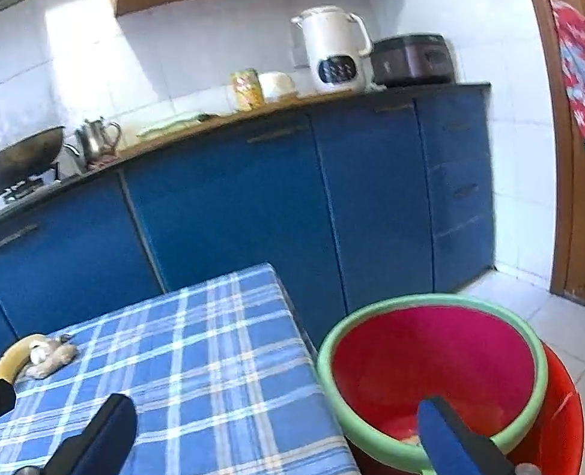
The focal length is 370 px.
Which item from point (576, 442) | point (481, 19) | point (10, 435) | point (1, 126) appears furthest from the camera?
point (481, 19)

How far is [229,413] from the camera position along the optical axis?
0.311 metres

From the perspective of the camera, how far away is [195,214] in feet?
2.664

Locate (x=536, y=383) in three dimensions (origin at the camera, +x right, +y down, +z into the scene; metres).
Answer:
(0.238, 0.130, 0.279)

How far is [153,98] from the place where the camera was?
3.830 ft

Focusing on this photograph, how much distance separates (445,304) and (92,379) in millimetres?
475

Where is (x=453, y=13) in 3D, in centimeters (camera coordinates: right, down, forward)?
(61.5, -89.1, 113.8)

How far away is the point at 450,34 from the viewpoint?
1.200 m

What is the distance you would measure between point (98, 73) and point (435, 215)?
4.070 ft

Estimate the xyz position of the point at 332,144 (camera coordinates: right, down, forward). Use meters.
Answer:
(0.104, -0.245, 0.940)

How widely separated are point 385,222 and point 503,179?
60.3 cm

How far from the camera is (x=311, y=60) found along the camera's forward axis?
107.5 centimetres

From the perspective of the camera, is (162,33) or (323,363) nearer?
(323,363)

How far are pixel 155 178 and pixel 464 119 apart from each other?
102.6 cm

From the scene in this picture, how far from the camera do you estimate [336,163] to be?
3.139 feet

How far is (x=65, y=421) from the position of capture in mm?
331

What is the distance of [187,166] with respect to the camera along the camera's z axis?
0.782 m

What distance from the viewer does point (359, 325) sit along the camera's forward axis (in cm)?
43.2

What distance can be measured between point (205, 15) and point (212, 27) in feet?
0.188

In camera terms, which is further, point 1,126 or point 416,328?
point 1,126

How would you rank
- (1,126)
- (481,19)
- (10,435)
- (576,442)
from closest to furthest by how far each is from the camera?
1. (576,442)
2. (10,435)
3. (1,126)
4. (481,19)

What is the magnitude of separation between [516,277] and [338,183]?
0.932m

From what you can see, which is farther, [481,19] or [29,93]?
[481,19]
